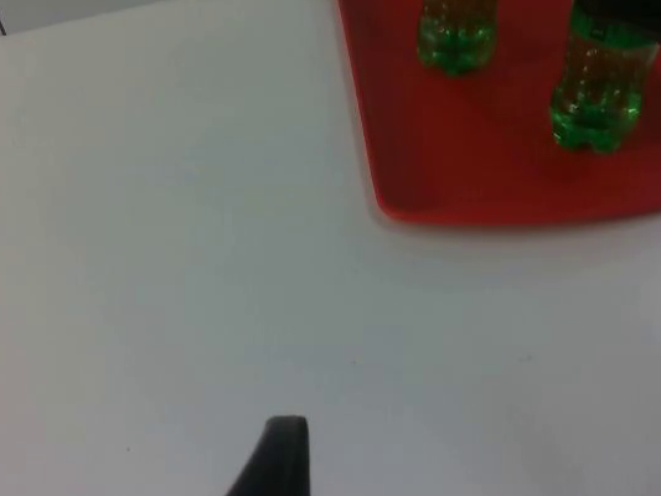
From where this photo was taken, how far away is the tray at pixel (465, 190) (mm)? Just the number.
544
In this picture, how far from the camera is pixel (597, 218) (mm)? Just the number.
515
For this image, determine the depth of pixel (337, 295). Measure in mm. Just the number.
492
